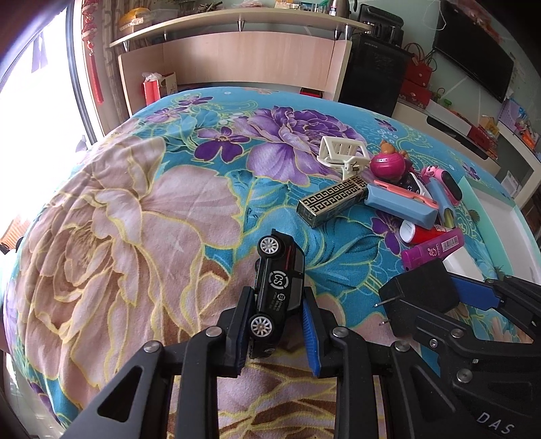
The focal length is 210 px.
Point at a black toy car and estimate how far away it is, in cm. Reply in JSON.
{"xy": [280, 264], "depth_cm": 11.1}
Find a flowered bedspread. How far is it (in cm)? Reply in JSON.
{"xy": [143, 247], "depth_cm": 13.3}
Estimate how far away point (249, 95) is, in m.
0.335
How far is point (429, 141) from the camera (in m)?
0.323
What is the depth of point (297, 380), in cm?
9.7
